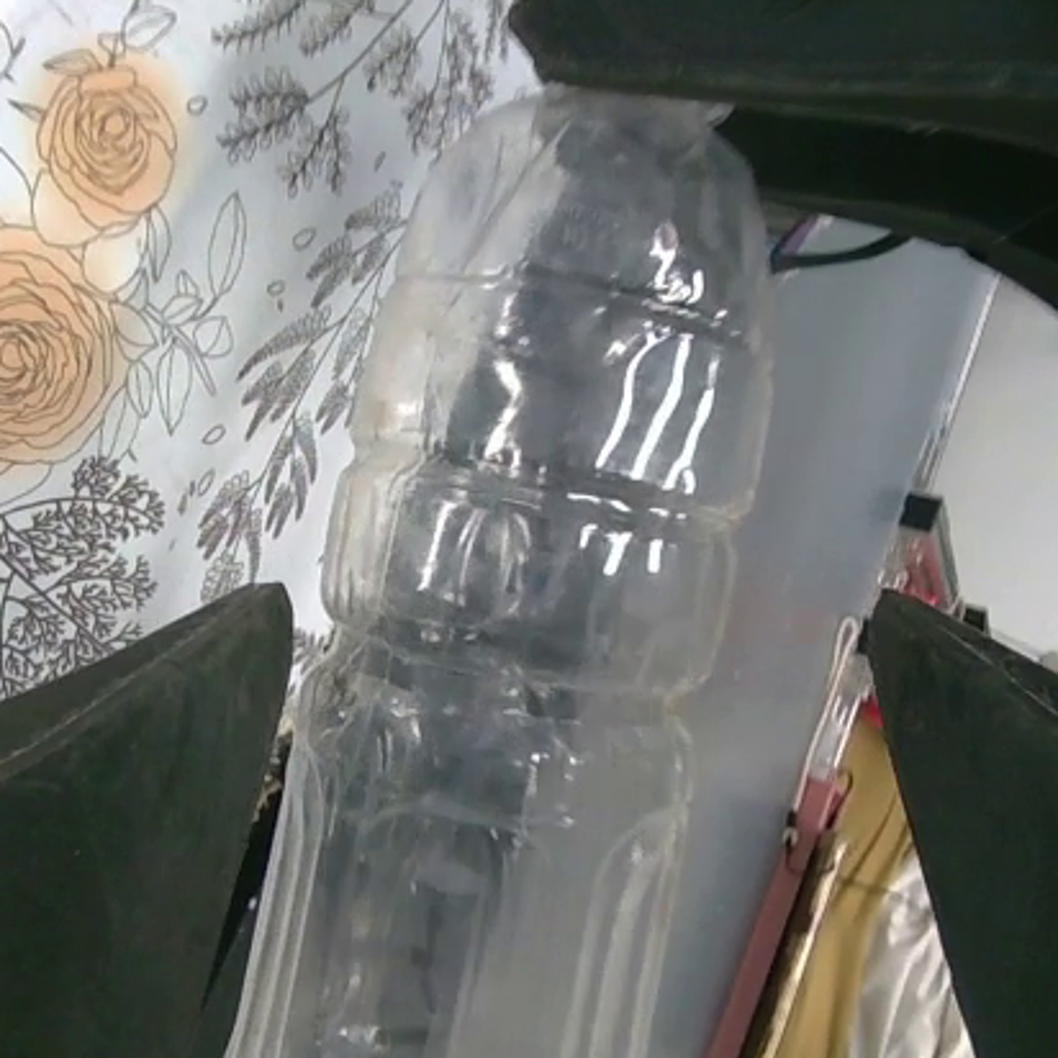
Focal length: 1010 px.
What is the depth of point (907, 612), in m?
0.133
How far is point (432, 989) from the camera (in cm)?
12.7
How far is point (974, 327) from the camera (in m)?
0.864
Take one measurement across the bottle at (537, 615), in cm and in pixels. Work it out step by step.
True size ≈ 5.6 cm
Endpoints: (324, 574), (715, 650)
Size in pixels = √((715 − 324)² + (650 − 574)²) = 398 px
